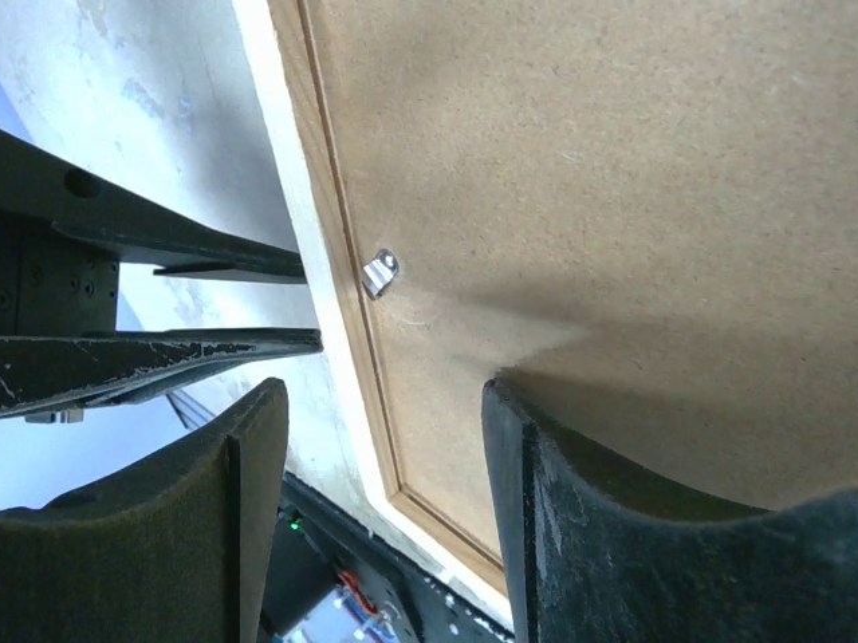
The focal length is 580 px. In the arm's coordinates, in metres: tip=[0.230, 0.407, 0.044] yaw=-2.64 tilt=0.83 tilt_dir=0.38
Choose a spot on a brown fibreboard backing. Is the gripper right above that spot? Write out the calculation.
Brown fibreboard backing: pixel (642, 173)
Where the gripper would land: (446, 346)
Offset right in the image ≈ 0.035 m
Offset up in the image ≈ 0.068 m
Image right, in the arm's axes = (cos(yaw), sin(yaw)) = (cos(-2.64), sin(-2.64)) = (-0.877, -0.481)
Image up, in the arm's axes = (-sin(yaw), cos(yaw)) = (0.481, -0.877)
Move = offset right · image right + offset up · image up = 0.035 · (-0.877, -0.481) + 0.068 · (0.481, -0.877) = (0.002, -0.076) m
Target = tip + move = (0.230, 0.407) + (0.002, -0.076) = (0.232, 0.331) m
Distance to move = √(0.002² + (-0.076)²) = 0.076 m
Lined up (within 0.02 m)? 0.076 ≥ 0.02, so no
